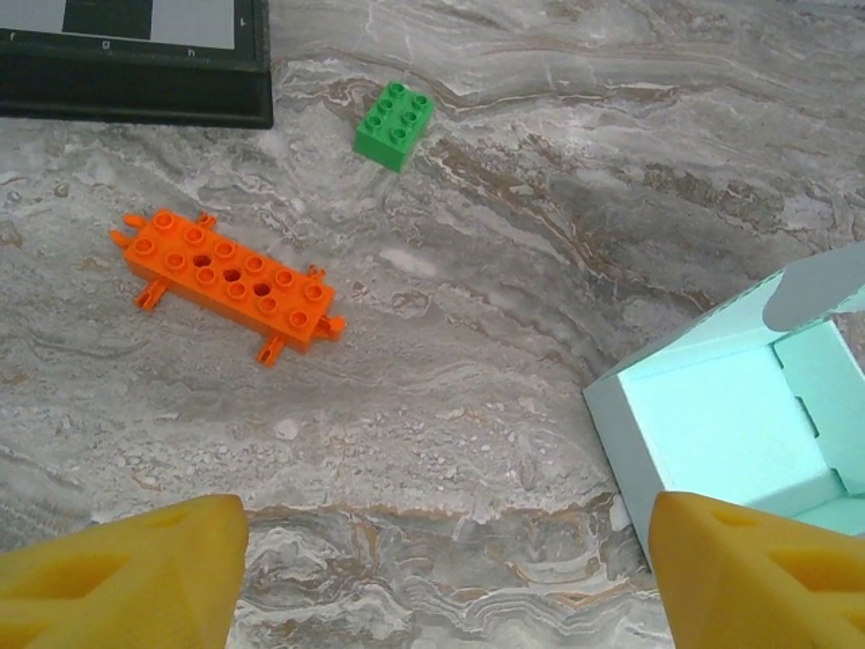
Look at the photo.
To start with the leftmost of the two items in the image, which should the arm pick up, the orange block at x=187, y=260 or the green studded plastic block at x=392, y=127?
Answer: the orange block
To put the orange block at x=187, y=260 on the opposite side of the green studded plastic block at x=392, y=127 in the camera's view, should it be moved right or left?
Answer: right
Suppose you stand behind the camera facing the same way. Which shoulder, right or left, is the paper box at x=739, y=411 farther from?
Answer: left
